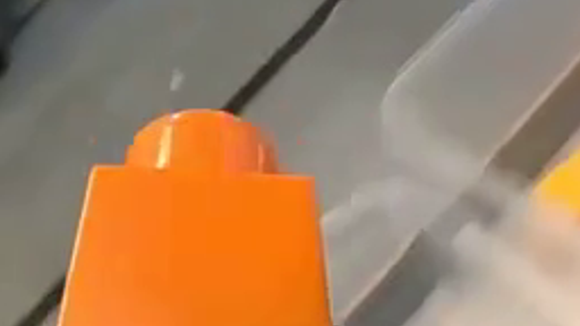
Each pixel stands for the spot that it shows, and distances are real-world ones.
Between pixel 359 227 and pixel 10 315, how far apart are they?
1.816 metres

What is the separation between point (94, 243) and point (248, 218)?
0.020 meters

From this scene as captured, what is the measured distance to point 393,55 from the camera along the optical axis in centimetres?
188.3

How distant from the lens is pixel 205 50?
88.52 inches

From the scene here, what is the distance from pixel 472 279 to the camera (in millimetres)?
446

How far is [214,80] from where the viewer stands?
2.143m

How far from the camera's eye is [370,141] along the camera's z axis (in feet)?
5.711

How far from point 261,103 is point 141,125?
40.9cm

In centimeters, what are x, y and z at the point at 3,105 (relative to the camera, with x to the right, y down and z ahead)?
(-104.3, -21.1, 259.8)

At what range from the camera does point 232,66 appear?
2143mm

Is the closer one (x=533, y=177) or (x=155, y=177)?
(x=155, y=177)

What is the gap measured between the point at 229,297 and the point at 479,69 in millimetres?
329

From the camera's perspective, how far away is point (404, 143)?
33.2 cm

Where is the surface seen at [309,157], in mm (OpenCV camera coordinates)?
(41, -11, 1791)

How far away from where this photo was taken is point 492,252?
17.75 inches

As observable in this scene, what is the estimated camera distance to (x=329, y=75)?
194.0cm

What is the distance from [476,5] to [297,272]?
30.6 centimetres

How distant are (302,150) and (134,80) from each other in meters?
0.766

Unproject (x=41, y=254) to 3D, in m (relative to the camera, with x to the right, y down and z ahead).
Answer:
(-0.703, 0.258, 2.002)
